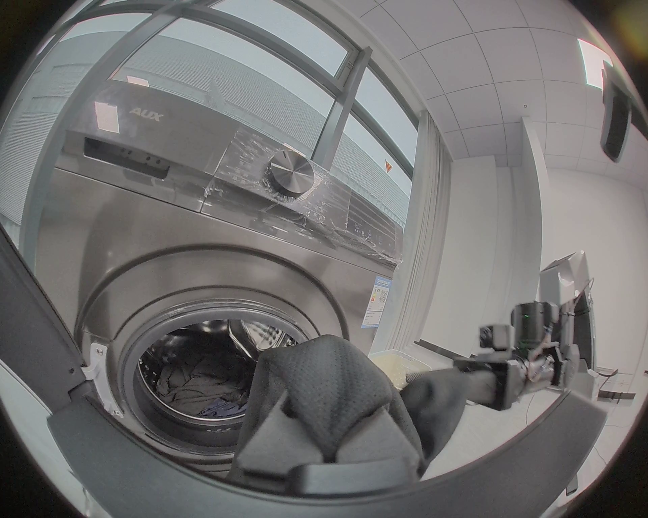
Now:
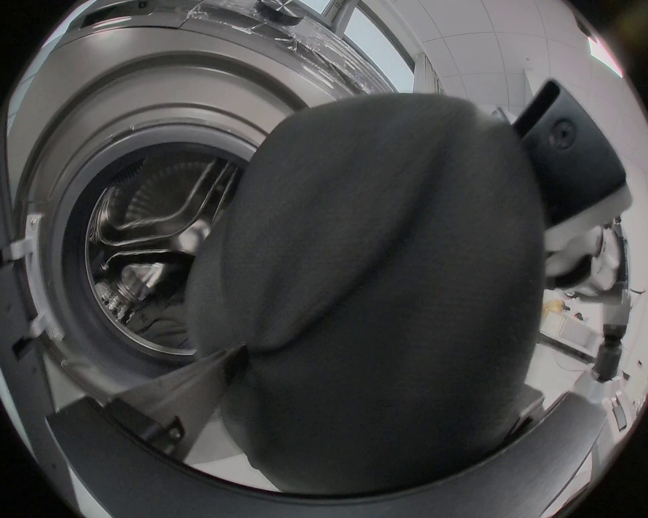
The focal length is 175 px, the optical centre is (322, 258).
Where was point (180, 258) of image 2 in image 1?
[201, 335]
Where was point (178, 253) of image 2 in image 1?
[200, 331]
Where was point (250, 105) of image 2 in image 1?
[270, 283]
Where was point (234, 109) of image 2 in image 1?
[259, 289]
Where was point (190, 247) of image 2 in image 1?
[211, 327]
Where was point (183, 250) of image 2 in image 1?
[204, 329]
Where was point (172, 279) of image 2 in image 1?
[195, 353]
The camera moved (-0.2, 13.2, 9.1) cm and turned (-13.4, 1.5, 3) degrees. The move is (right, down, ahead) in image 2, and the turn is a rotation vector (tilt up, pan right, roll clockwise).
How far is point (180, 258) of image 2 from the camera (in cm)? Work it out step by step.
Same point in image 1: (201, 335)
Lens distortion: too large to triangulate
Depth by eye ≈ 34.1 cm
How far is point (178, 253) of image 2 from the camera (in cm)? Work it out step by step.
Same point in image 1: (200, 331)
Lens distortion: too large to triangulate
Depth by eye ≈ 33.6 cm
